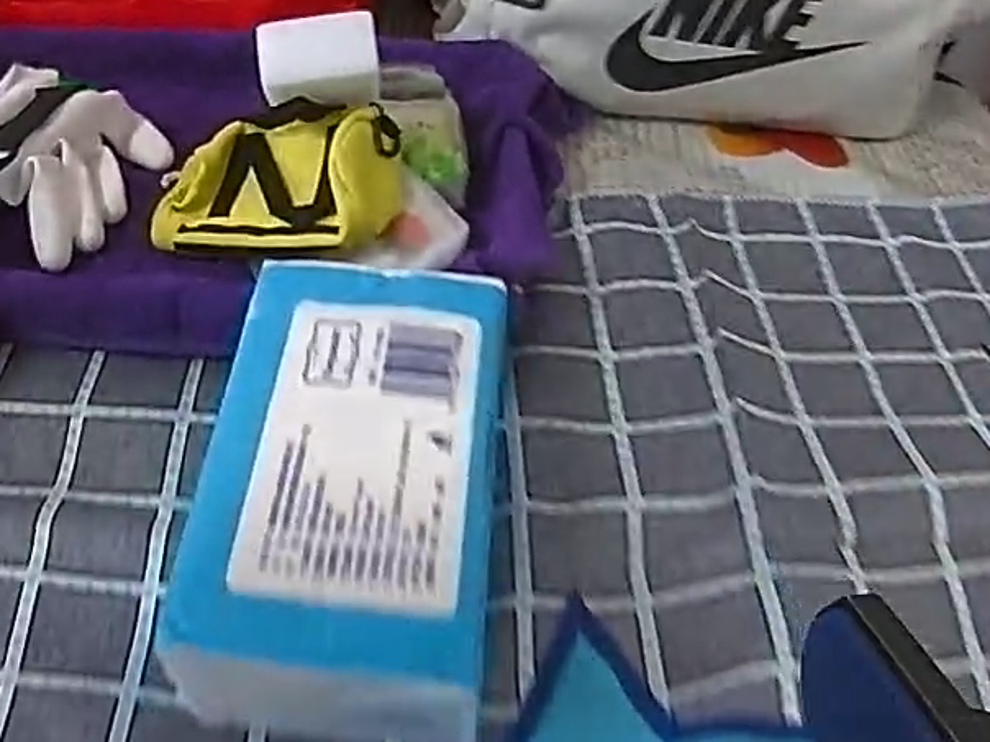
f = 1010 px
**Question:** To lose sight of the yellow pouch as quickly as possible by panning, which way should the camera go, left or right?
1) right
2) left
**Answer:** 1)

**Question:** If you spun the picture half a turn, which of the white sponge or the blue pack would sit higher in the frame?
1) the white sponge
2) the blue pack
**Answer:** 2)

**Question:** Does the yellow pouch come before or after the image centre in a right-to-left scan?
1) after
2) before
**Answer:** 1)

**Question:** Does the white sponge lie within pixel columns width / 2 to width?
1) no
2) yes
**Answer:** 1)

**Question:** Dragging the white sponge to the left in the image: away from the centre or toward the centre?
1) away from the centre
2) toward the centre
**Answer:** 1)

